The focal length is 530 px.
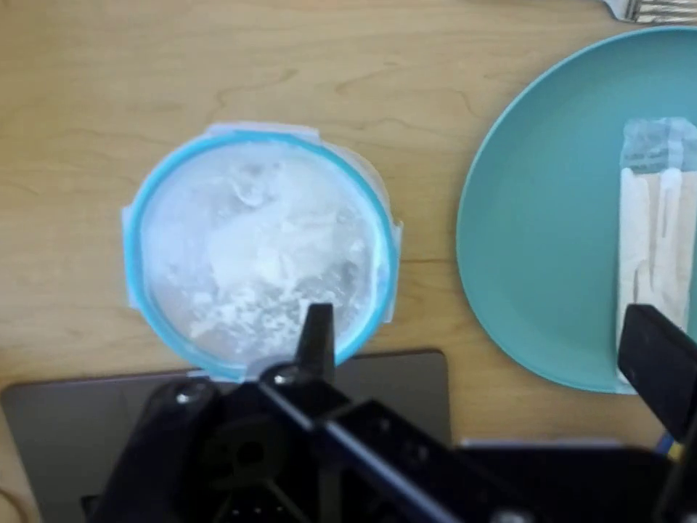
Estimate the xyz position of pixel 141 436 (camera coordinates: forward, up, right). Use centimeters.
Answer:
(9.8, -3.2, -3.7)

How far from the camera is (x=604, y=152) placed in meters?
0.366

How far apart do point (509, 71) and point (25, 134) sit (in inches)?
13.38

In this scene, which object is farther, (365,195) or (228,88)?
(228,88)

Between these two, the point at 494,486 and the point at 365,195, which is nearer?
the point at 494,486

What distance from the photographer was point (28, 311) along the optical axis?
43.3cm

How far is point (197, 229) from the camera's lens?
328 millimetres

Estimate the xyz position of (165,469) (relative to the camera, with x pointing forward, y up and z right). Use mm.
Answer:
(88, -34, -30)

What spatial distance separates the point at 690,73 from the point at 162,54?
1.161 feet

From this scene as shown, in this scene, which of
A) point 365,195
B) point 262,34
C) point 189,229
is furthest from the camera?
point 262,34

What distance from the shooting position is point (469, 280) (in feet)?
1.281

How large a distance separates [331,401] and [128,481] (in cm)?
3.7

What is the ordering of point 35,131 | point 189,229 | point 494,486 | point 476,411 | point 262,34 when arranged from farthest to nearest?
1. point 476,411
2. point 35,131
3. point 262,34
4. point 189,229
5. point 494,486

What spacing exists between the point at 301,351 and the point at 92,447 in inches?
15.93

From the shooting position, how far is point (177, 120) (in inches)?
14.97

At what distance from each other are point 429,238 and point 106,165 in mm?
239

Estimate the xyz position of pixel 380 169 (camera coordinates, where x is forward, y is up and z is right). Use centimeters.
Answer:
(38.1, 6.6, 2.3)

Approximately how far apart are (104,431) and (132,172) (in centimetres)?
21.6

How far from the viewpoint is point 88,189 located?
15.72 inches

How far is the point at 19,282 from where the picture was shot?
42.6 cm

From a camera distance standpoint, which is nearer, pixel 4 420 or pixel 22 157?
pixel 22 157

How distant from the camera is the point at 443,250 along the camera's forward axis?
0.397 metres

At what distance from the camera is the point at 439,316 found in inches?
16.28
